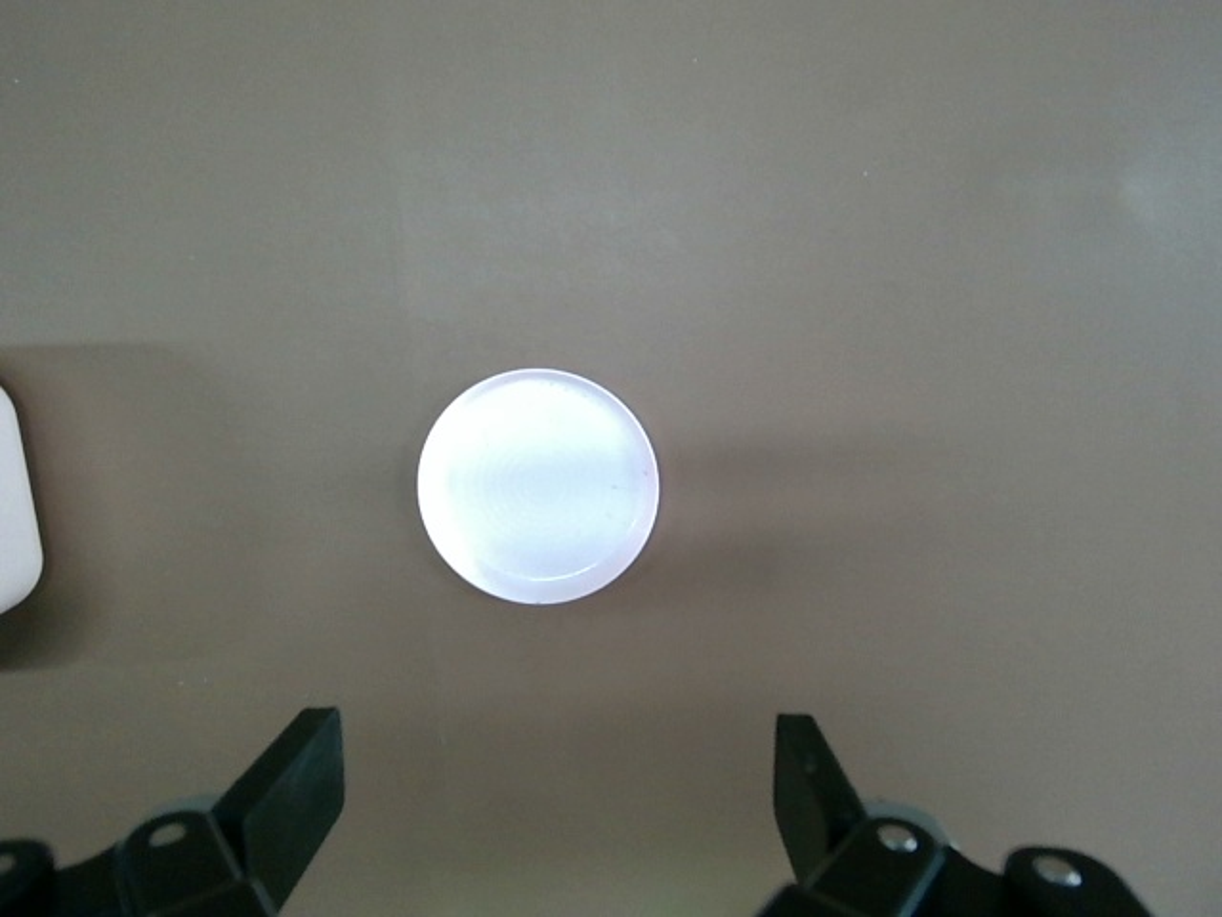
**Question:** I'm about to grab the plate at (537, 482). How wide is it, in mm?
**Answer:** I'd say 184 mm.

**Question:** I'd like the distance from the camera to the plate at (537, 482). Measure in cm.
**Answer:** Maybe 58.3 cm.

